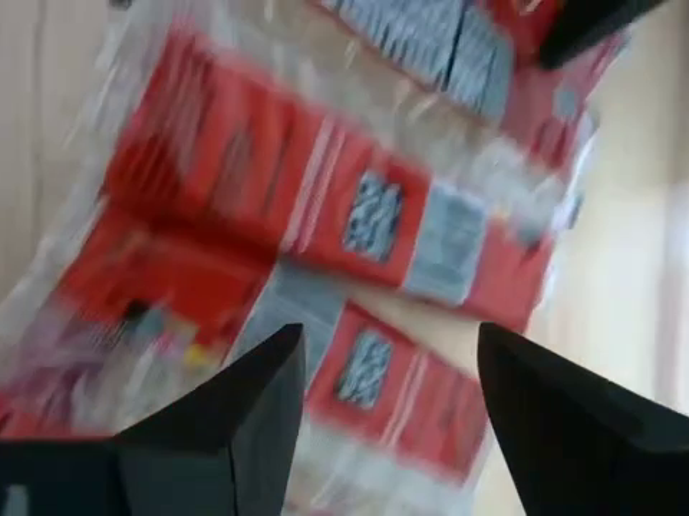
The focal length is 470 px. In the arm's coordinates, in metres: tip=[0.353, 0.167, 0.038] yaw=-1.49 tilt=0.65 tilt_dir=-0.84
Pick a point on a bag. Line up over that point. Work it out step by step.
Bag: pixel (329, 215)
Spot straight below the gripper: (320, 321)
Error right in the image ≈ -0.006 m
Error up in the image ≈ 0.031 m
Image right, in the arm's axes = (cos(yaw), sin(yaw)) = (cos(-1.49), sin(-1.49)) = (0.081, -0.997)
Image up, in the arm's axes = (-sin(yaw), cos(yaw)) = (0.997, 0.081)
Move = error right × image right + error up × image up = -0.006 × (0.081, -0.997) + 0.031 × (0.997, 0.081) = (0.030, 0.008) m
Target = tip + move = (0.353, 0.167) + (0.030, 0.008) = (0.383, 0.175) m
Distance to move = √(0.030² + 0.008²) = 0.031 m
Lined up before the move (within 0.02 m)? 0.031 ≥ 0.02, so no
